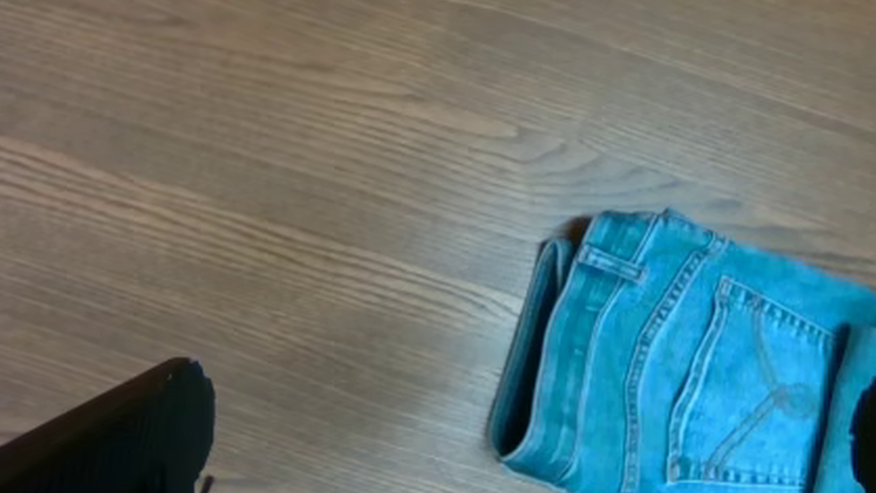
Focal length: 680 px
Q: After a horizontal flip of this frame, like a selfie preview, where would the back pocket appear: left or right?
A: Left
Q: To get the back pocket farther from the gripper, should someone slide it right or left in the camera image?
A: Right
